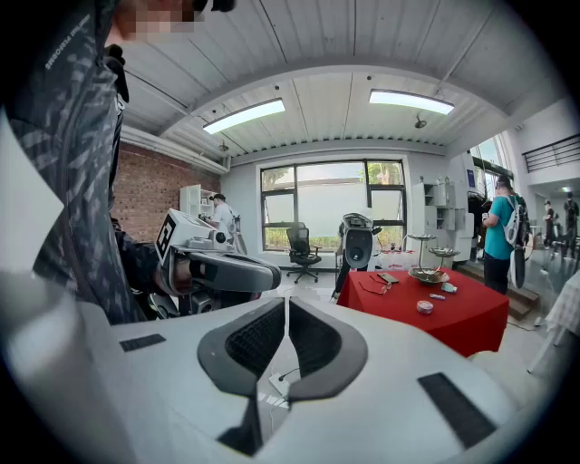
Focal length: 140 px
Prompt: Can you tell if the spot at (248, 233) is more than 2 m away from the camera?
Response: yes

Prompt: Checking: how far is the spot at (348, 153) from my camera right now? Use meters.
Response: about 2.68 m

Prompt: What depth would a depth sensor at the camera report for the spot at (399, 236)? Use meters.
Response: about 2.81 m

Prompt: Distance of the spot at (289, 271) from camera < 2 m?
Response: no

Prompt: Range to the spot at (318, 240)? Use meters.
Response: about 3.28 m

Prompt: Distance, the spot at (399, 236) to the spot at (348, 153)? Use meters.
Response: about 2.31 m

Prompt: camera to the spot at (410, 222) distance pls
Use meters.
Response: about 2.50 m

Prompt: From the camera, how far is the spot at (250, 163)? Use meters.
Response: about 3.27 m

